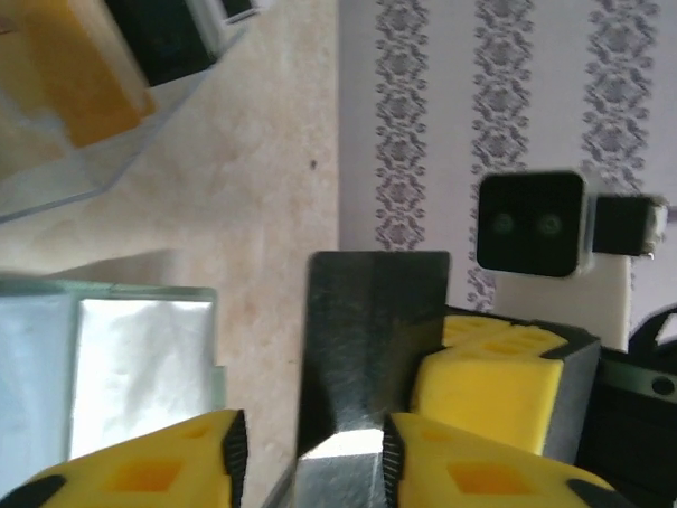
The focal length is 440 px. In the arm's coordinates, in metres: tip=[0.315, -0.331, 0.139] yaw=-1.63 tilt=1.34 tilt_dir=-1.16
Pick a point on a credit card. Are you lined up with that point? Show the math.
Credit card: at (368, 336)
Where the gripper would land if lowered vertically: (310, 432)
Error right in the image ~ 0.010 m
Error up in the image ~ 0.020 m
Image right, in the arm's axes = (cos(yaw), sin(yaw)) = (cos(-1.63), sin(-1.63)) = (-0.059, -0.998)
Image up, in the arm's axes = (-sin(yaw), cos(yaw)) = (0.998, -0.059)
Move = error right * image right + error up * image up = 0.010 * (-0.059, -0.998) + 0.020 * (0.998, -0.059) = (0.019, -0.011) m
Target = tip + move = (0.315, -0.331) + (0.019, -0.011) = (0.334, -0.342) m
Distance to move = sqrt(0.019**2 + (-0.011)**2) = 0.022 m
Lined up (within 0.02 m)? 0.022 >= 0.02, so no
